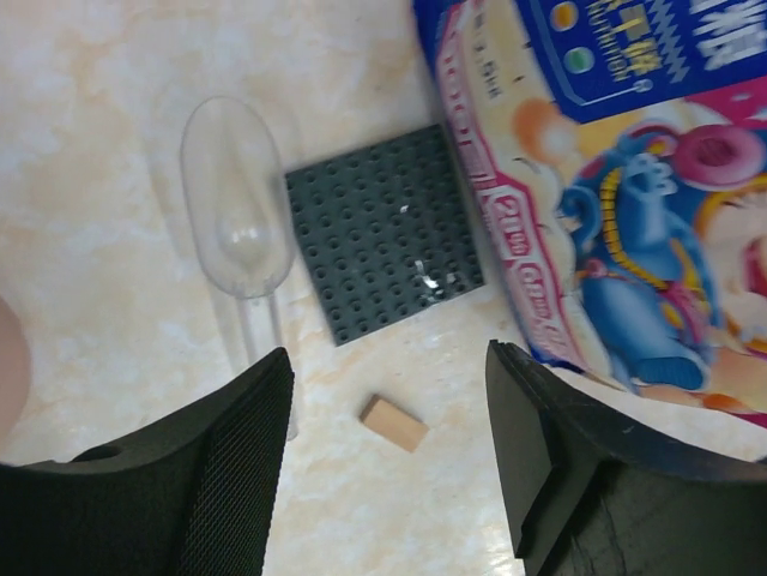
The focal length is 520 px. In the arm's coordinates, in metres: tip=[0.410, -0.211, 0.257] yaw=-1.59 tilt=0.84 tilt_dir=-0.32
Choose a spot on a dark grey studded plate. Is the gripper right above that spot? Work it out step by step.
Dark grey studded plate: at (378, 209)
Spot straight below the gripper: (293, 289)
Error right in the picture ≈ 0.059 m
Error up in the picture ≈ 0.056 m
Picture right, in the arm's axes = (cos(yaw), sin(yaw)) = (cos(-1.59), sin(-1.59)) = (-0.019, -1.000)
Picture up, in the arm's axes = (-sin(yaw), cos(yaw)) = (1.000, -0.019)
Move = error right × picture right + error up × picture up = 0.059 × (-0.019, -1.000) + 0.056 × (1.000, -0.019) = (0.055, -0.060) m
New position = tip + move = (0.410, -0.211) + (0.055, -0.060) = (0.465, -0.271) m
Distance to move = √(0.055² + (-0.060)²) = 0.081 m
Lined up (within 0.02 m)? 0.081 ≥ 0.02, so no
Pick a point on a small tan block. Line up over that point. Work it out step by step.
Small tan block: at (385, 419)
Spot straight below the gripper: (293, 289)
Error right in the picture ≈ 0.066 m
Error up in the picture ≈ -0.101 m
Picture right, in the arm's axes = (cos(yaw), sin(yaw)) = (cos(-1.59), sin(-1.59)) = (-0.019, -1.000)
Picture up, in the arm's axes = (-sin(yaw), cos(yaw)) = (1.000, -0.019)
Move = error right × picture right + error up × picture up = 0.066 × (-0.019, -1.000) + (-0.101) × (1.000, -0.019) = (-0.102, -0.064) m
New position = tip + move = (0.410, -0.211) + (-0.102, -0.064) = (0.308, -0.275) m
Distance to move = √((-0.102)² + (-0.064)²) = 0.120 m
Lined up already (within 0.02 m)? 0.120 ≥ 0.02, so no
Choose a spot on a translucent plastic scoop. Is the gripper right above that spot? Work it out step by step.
Translucent plastic scoop: at (233, 177)
Spot straight below the gripper: (293, 289)
Error right in the picture ≈ -0.040 m
Error up in the picture ≈ 0.077 m
Picture right, in the arm's axes = (cos(yaw), sin(yaw)) = (cos(-1.59), sin(-1.59)) = (-0.019, -1.000)
Picture up, in the arm's axes = (-sin(yaw), cos(yaw)) = (1.000, -0.019)
Move = error right × picture right + error up × picture up = -0.040 × (-0.019, -1.000) + 0.077 × (1.000, -0.019) = (0.078, 0.039) m
New position = tip + move = (0.410, -0.211) + (0.078, 0.039) = (0.488, -0.172) m
Distance to move = √(0.078² + 0.039²) = 0.087 m
Lined up (within 0.02 m)? 0.087 ≥ 0.02, so no
